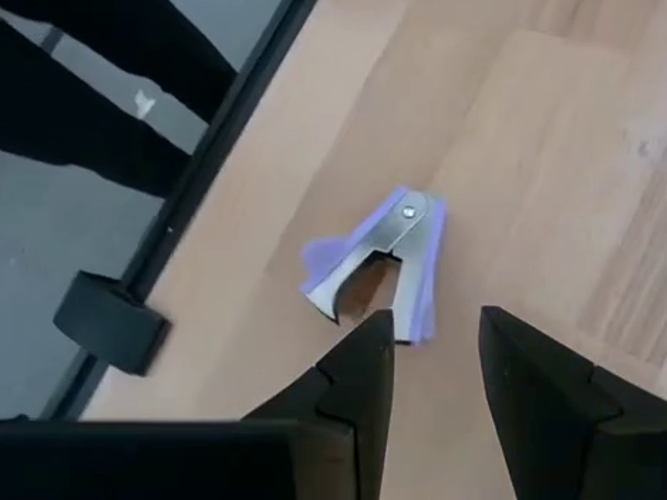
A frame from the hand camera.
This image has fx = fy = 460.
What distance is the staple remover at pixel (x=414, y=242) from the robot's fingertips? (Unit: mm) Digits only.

54

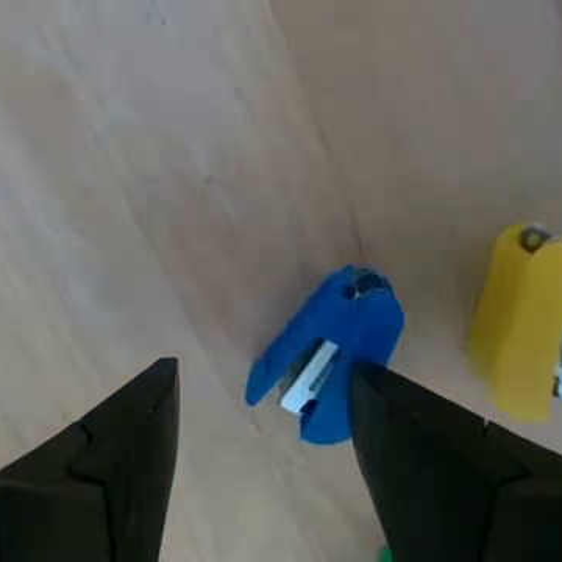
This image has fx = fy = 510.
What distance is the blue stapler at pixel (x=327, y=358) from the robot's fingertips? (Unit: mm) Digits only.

15

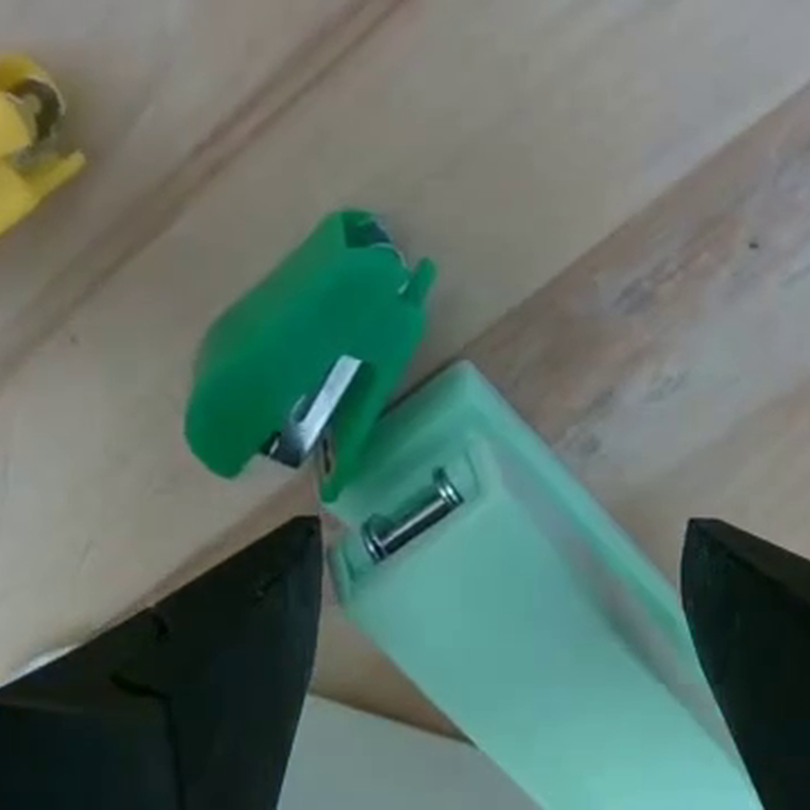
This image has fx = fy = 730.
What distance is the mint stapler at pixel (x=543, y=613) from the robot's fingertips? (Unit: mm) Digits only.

17

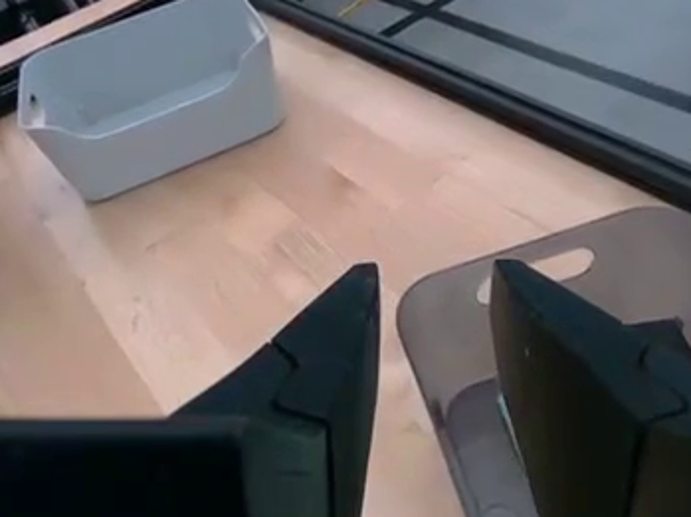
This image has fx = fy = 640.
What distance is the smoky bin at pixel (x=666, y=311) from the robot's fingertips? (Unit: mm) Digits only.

224

